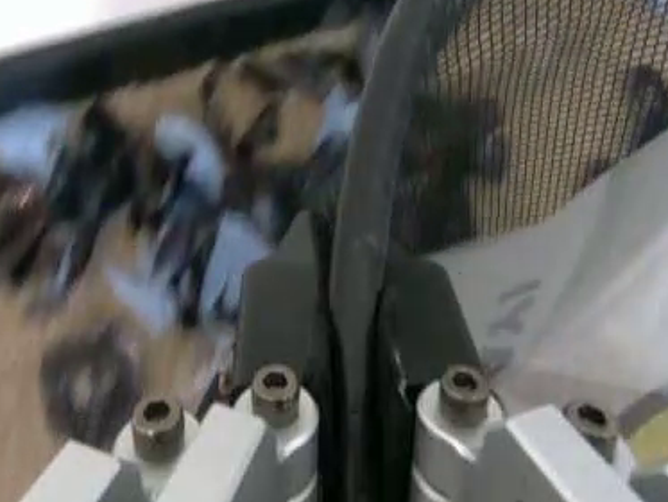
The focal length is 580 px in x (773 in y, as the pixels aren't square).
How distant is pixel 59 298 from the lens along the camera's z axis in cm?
36.5

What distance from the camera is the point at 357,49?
0.465 metres

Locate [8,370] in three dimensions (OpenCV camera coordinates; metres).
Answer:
(-0.205, 0.056, 0.348)

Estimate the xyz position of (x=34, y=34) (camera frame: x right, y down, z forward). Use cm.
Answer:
(-18.4, -10.0, 34.2)

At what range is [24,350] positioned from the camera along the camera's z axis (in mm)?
353

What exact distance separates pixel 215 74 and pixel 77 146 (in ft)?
0.357

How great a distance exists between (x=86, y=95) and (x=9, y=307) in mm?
121

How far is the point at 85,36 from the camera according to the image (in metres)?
0.361

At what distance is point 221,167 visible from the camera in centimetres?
41.0

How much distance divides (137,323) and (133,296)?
0.54 inches

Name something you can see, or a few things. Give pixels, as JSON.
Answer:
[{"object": "trash bin", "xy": [554, 51]}]

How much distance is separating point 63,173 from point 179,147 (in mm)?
79

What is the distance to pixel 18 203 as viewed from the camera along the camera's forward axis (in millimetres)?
368

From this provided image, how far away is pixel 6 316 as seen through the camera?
355 mm

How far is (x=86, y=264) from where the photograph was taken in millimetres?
372
